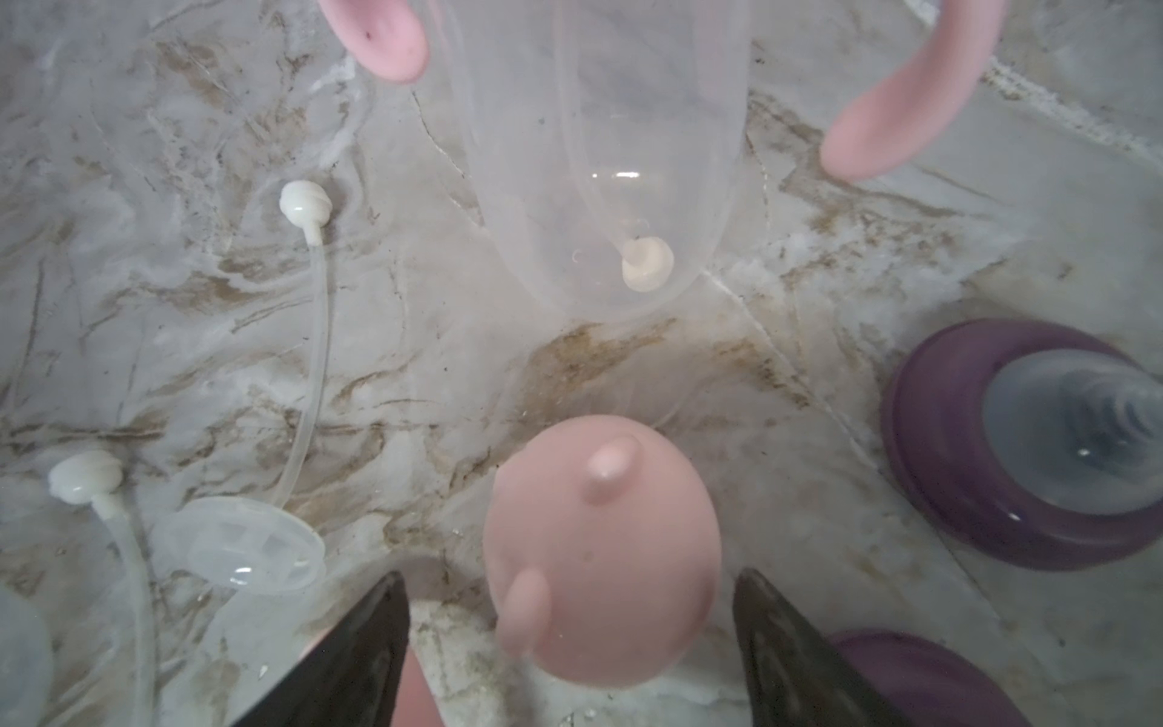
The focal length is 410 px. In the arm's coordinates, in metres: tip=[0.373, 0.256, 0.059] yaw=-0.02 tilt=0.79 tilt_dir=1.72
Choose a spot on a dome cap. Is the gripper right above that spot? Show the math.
Dome cap: at (605, 554)
Going straight down, the gripper lands at: (575, 593)
Offset right in the image ≈ 0.008 m
Offset up in the image ≈ 0.008 m
Image right, in the arm's axes = (cos(yaw), sin(yaw)) = (cos(-0.02), sin(-0.02)) = (1.000, -0.020)
Image up, in the arm's axes = (-sin(yaw), cos(yaw)) = (0.020, 1.000)
Move = offset right × image right + offset up × image up = 0.008 × (1.000, -0.020) + 0.008 × (0.020, 1.000) = (0.008, 0.008) m
New position = tip + move = (0.373, 0.256) + (0.008, 0.008) = (0.381, 0.264) m
Length of the move = √(0.008² + 0.008²) = 0.011 m
Lined up (within 0.02 m)? 0.011 < 0.02, so yes
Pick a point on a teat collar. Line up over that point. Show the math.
Teat collar: at (939, 439)
Going straight down, the gripper lands at: (575, 593)
Offset right in the image ≈ 0.100 m
Offset up in the image ≈ 0.035 m
Image right, in the arm's axes = (cos(yaw), sin(yaw)) = (cos(-0.02), sin(-0.02)) = (1.000, -0.020)
Image up, in the arm's axes = (-sin(yaw), cos(yaw)) = (0.020, 1.000)
Move = offset right × image right + offset up × image up = 0.100 × (1.000, -0.020) + 0.035 × (0.020, 1.000) = (0.101, 0.033) m
New position = tip + move = (0.373, 0.256) + (0.101, 0.033) = (0.474, 0.289) m
Length of the move = √(0.101² + 0.033²) = 0.106 m
Already lined up (within 0.02 m)? 0.106 ≥ 0.02, so no
